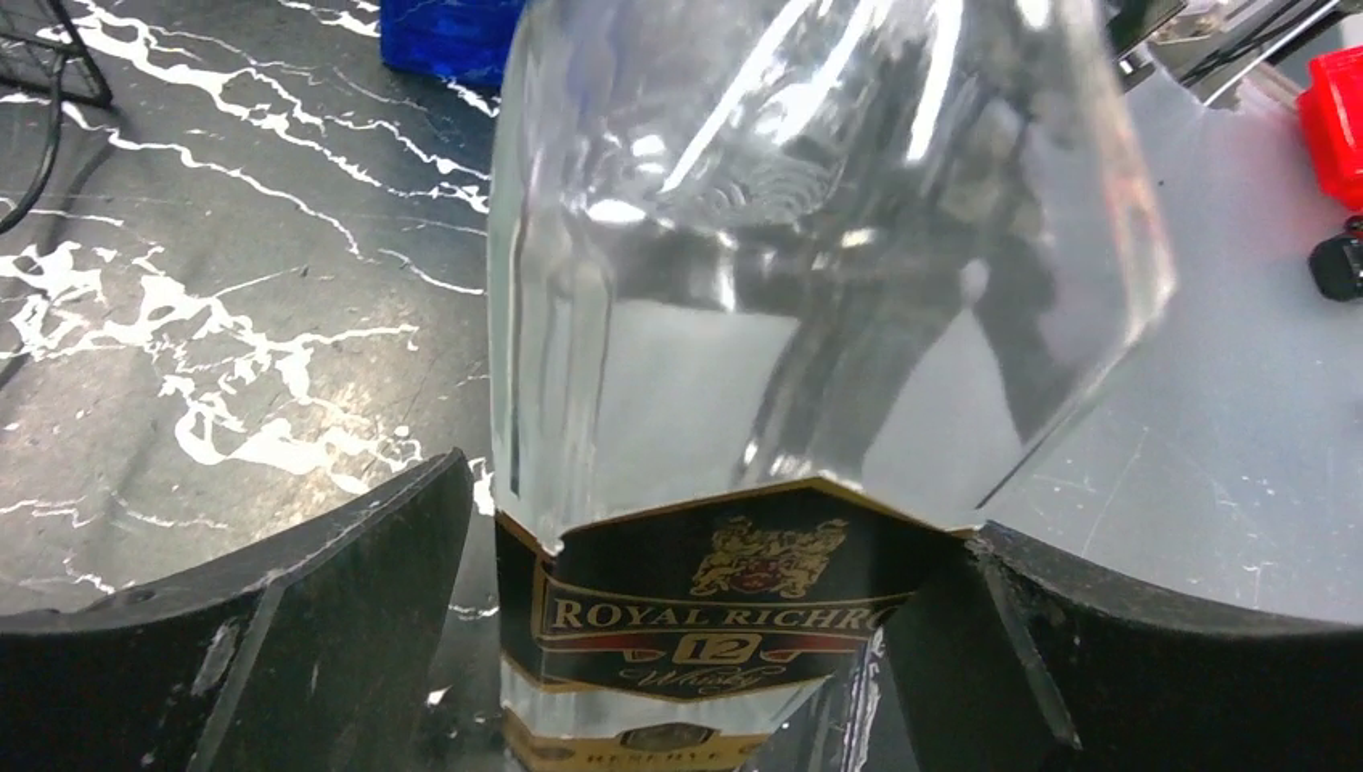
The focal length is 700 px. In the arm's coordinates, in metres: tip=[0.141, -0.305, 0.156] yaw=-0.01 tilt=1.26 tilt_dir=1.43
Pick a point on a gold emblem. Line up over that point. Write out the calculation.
Gold emblem: at (764, 562)
Where the gripper would land: (529, 557)
Gap right in the image ≈ -0.007 m (measured parallel to the ground, though from here the point appears right of the landing spot)
Gap up in the image ≈ -0.025 m
Image right, in the arm's axes = (cos(yaw), sin(yaw)) = (cos(-0.01), sin(-0.01)) = (1.000, -0.010)
Image up, in the arm's axes = (-sin(yaw), cos(yaw)) = (0.010, 1.000)
Move = gap right × image right + gap up × image up = -0.007 × (1.000, -0.010) + (-0.025) × (0.010, 1.000) = (-0.007, -0.025) m
Target = tip + move = (0.141, -0.305) + (-0.007, -0.025) = (0.134, -0.330) m
Distance to move = √((-0.007)² + (-0.025)²) = 0.026 m
Lined up already (within 0.02 m)? 0.026 ≥ 0.02, so no
